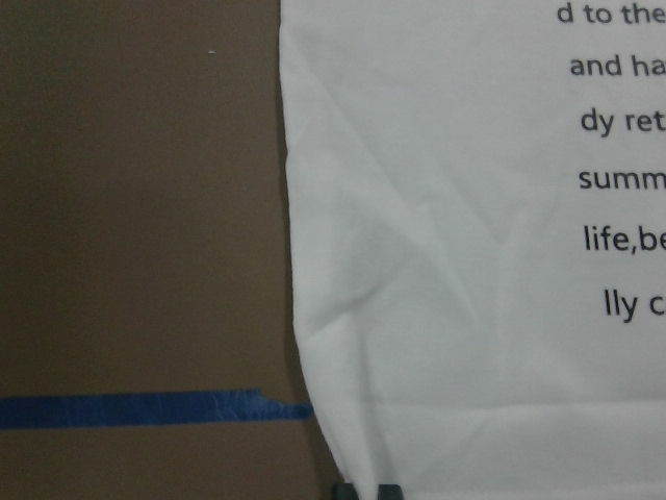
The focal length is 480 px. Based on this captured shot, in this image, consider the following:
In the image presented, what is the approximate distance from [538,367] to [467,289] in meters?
0.034

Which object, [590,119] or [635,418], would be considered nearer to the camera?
[635,418]

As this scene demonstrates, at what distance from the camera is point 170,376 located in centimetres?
15.6

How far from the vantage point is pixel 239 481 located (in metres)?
0.151

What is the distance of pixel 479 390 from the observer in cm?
15.9

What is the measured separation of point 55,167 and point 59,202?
13 mm

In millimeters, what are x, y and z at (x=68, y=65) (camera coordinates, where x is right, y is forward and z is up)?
(-97, 176, 68)

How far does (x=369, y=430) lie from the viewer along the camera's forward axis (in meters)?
0.153

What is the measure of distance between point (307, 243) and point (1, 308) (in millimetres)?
103

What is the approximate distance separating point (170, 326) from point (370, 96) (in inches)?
4.23

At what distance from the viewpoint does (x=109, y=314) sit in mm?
159

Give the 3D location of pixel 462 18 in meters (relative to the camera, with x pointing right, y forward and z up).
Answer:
(0.049, 0.185, 0.090)

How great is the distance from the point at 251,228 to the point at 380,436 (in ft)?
0.264

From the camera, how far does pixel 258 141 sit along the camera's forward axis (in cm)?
17.3

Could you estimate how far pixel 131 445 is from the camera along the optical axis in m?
0.152

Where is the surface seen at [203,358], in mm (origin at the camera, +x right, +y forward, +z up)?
(-42, 158, -35)

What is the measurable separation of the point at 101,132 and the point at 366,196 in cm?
9.7

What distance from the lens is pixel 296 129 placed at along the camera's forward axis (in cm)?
17.4

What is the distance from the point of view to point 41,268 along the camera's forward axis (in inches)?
6.35
